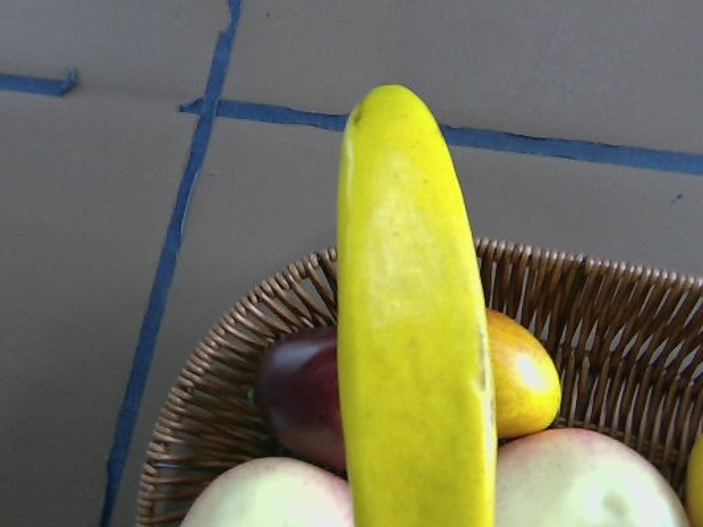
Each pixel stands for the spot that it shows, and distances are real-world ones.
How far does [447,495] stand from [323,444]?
13.4cm

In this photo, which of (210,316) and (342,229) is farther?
(210,316)

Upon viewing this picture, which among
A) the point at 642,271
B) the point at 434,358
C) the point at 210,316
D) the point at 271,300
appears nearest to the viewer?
the point at 434,358

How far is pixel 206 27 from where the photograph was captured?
1.141 feet

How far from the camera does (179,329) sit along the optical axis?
319 mm

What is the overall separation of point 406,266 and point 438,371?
0.02 m

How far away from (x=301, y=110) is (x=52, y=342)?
0.18 metres

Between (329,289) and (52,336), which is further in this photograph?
(52,336)

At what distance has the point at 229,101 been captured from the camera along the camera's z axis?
1.104 feet

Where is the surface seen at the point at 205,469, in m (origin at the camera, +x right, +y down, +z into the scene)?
(-0.065, 0.092, 0.276)

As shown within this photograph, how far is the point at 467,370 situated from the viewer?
0.11m

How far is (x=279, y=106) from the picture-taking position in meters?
0.33

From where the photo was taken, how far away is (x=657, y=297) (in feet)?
0.79

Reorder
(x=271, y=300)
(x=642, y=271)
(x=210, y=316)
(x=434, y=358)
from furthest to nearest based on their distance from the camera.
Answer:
(x=210, y=316)
(x=271, y=300)
(x=642, y=271)
(x=434, y=358)

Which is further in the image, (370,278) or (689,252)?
(689,252)

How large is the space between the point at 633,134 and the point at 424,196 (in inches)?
8.41

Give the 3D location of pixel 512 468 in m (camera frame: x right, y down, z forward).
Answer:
(0.057, 0.072, 0.216)

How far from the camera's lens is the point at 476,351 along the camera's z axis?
0.11 m

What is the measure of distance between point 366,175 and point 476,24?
0.23 meters

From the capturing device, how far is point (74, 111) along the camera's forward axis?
355mm

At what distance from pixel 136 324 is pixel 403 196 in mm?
240

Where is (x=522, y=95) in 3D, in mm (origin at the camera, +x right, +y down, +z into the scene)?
(87, -85, 305)

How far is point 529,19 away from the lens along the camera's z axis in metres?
0.31
